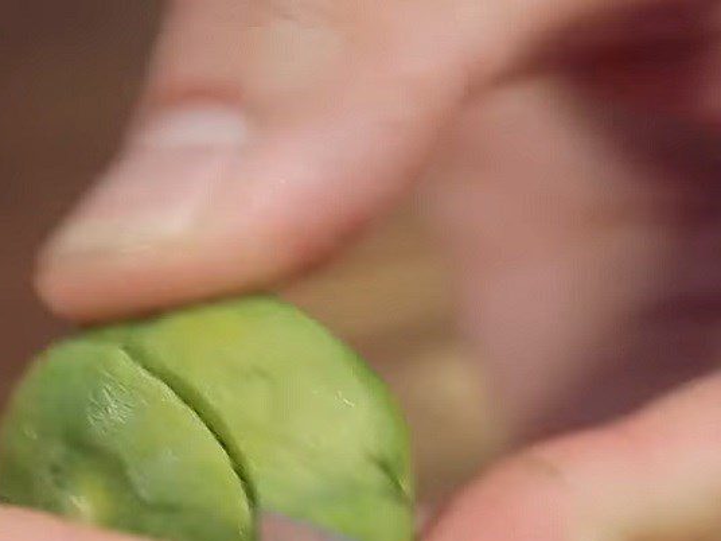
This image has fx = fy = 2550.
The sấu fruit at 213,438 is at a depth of 0.178 m.
